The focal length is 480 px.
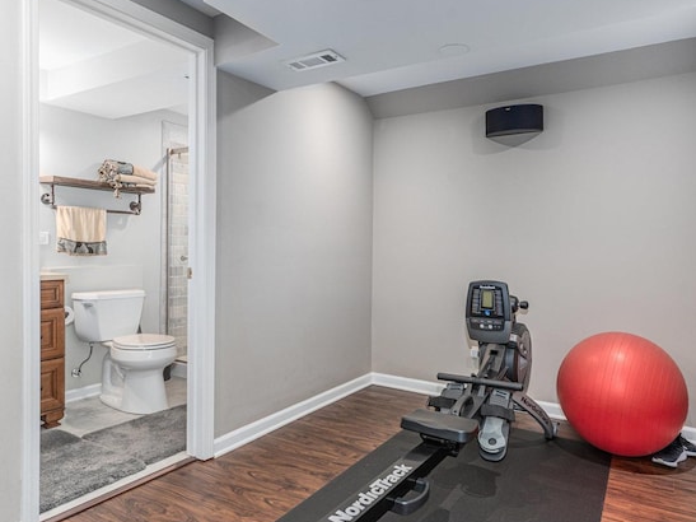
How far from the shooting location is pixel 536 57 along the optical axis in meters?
3.20

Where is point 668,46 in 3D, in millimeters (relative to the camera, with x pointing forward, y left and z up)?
(2909, -1978, 1323)

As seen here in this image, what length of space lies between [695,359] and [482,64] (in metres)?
2.39

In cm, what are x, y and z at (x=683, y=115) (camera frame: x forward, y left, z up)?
(306, -217, 94)

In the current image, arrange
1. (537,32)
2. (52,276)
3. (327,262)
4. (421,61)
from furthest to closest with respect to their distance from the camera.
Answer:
(327,262)
(52,276)
(421,61)
(537,32)

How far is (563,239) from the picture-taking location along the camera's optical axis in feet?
11.5

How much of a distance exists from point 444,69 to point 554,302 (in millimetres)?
1875

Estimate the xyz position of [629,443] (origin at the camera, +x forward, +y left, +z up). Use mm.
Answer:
(2618, -1519, -984)

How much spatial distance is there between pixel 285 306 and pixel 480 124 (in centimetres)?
209

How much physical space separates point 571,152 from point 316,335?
2.31 meters

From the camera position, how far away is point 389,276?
4.29 m

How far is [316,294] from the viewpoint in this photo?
370cm

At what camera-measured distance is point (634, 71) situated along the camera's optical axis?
10.3 feet

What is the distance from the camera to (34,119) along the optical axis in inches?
79.3

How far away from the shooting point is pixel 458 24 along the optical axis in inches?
84.4

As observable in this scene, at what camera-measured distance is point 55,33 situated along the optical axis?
3.08 metres

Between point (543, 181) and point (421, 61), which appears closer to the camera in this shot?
point (421, 61)

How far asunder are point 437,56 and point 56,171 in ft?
10.2

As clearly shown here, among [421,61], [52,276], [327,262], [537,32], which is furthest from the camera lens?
[327,262]

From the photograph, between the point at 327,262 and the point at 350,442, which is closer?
the point at 350,442

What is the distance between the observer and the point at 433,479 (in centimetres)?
256

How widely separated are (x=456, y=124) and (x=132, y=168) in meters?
2.76
